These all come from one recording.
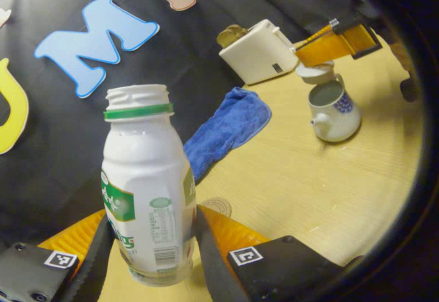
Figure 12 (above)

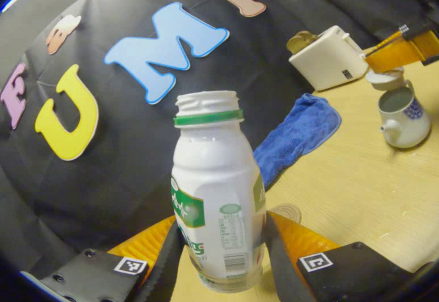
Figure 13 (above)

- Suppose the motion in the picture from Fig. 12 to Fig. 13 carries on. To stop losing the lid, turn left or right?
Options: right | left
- right
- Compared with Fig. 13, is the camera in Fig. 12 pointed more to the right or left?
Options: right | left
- right
